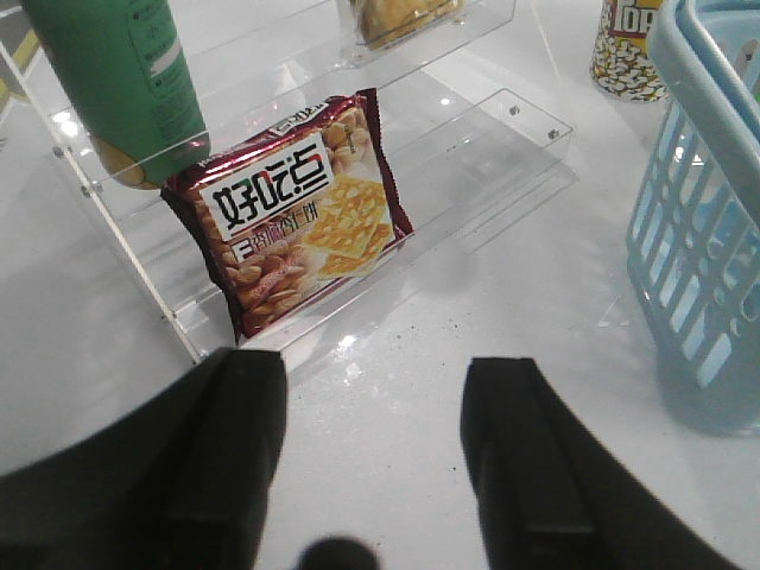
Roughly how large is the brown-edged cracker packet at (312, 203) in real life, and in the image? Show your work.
Real size: about 13.5 cm
Endpoints: (205, 259), (387, 164)
Apparent size = sqrt((387 - 205)^2 + (259 - 164)^2) = 205 px
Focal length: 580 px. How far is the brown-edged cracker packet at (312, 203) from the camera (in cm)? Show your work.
Depth = focal length * real size / apparent size = 580 * 13.5 / 205 = 38.2 cm
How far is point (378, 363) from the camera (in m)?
0.388
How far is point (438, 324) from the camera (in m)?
0.406
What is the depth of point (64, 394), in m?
0.382
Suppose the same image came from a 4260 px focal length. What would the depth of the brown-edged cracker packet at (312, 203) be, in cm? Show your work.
Depth = focal length * real size / apparent size = 4260 * 13.5 / 205 = 280.5 cm
